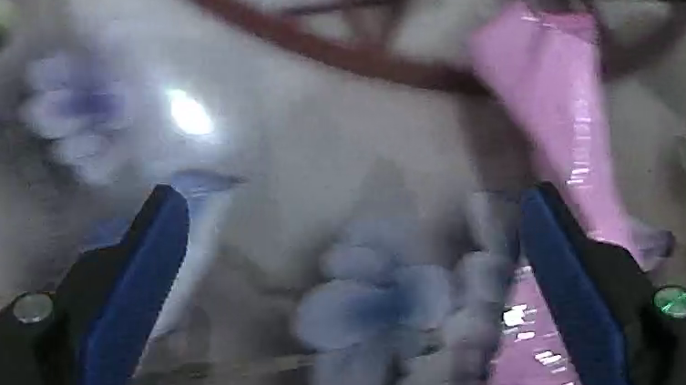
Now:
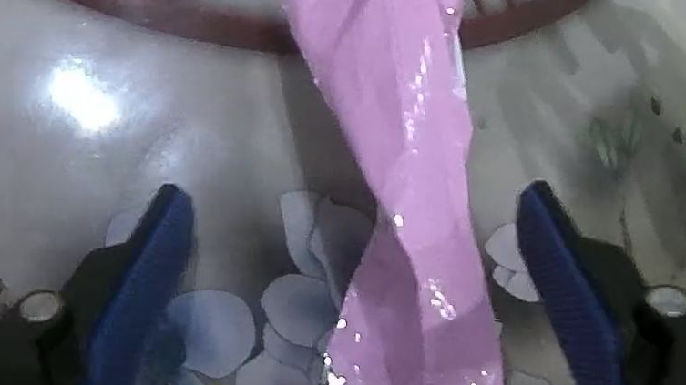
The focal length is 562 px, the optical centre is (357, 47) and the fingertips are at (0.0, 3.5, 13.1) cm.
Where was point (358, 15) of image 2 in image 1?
[537, 66]
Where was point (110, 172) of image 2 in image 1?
[343, 183]
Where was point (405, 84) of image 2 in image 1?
[576, 116]
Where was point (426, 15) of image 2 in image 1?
[585, 65]
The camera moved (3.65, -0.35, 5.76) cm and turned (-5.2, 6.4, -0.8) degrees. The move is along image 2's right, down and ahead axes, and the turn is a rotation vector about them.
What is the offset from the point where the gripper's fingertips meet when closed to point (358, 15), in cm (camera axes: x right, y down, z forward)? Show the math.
Match in image 1: (537, 66)
Lens distortion: small
Corrected for the turn = (537, 66) rotated by (5.2, -6.4, 0.8) degrees = (470, 17)
Shift in x = 470 − 358 = 112 px
Pixels from centre = 470 − 357 = 113 px
Depth = (focal length × move right − pixels from centre × move ahead) ÷ shift = (562 × 3.65 − 113 × 5.76) ÷ 112 = (2051.3 − 650.88) ÷ 112 = 1400.42 ÷ 112 = 12.5 cm
Right of the camera = (x − centre x) × depth ÷ focal length = (358 − 357) × 12.5 ÷ 562 = 0.0 cm
Down from the camera = (y − centre y) × depth ÷ focal length = (15 − 47) × 12.5 ÷ 562 = -0.7 cm
Offset = (right, down, depth) − fingertips = (0.0, -0.7, 12.5) − (0.0, 3.5, 13.1) = (0.0, -4.2, -0.6) cm
Between the fingers? no
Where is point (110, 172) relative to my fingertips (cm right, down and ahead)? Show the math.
Match in image 1: (343, 183)
Lens distortion: too large to triangulate
Depth ≈ 12.9 cm
Right of the camera ≈ -6.2 cm
Down from the camera ≈ 3.1 cm
Offset = (right, down, depth) − fingertips = (-6.2, 3.1, 12.9) − (0.0, 3.5, 13.1) = (-6.2, -0.4, -0.2) cm
Between the fingers? no
